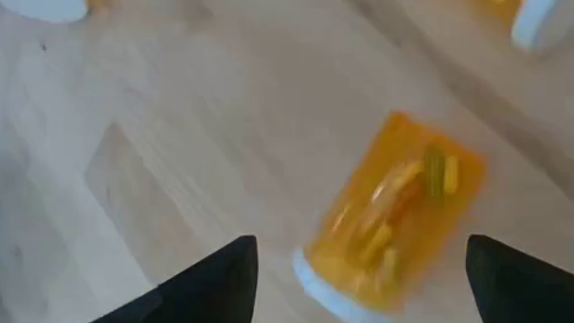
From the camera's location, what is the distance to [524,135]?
0.14m

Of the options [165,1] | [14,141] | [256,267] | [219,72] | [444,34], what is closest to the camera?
[256,267]

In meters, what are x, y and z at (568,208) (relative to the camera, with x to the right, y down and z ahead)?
(0.096, 0.016, 0.129)

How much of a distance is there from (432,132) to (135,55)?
0.18 metres

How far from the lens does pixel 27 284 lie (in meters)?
0.31

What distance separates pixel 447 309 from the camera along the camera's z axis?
0.15 m

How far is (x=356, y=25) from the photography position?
0.574 feet

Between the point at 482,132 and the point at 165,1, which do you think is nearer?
the point at 482,132

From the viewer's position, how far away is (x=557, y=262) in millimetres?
130

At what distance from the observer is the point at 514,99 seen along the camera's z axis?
0.14 metres

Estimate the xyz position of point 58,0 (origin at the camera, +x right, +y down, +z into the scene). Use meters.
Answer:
(-0.135, -0.095, 0.261)

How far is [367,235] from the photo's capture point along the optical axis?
0.14 metres

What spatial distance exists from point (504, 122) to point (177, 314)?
128 millimetres

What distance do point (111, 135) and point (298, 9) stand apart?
144 millimetres

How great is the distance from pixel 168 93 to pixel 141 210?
7.0 cm

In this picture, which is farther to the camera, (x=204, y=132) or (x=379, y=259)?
(x=204, y=132)

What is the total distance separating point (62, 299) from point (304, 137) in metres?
0.22

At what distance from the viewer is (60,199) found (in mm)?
291

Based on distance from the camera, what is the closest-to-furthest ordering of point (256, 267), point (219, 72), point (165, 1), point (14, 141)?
point (256, 267) < point (219, 72) < point (165, 1) < point (14, 141)

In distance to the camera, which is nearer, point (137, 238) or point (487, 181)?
point (487, 181)

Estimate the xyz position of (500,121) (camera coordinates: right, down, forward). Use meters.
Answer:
(0.078, -0.015, 0.142)

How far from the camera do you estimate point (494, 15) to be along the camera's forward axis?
0.14 metres

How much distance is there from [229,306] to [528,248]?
0.11 m
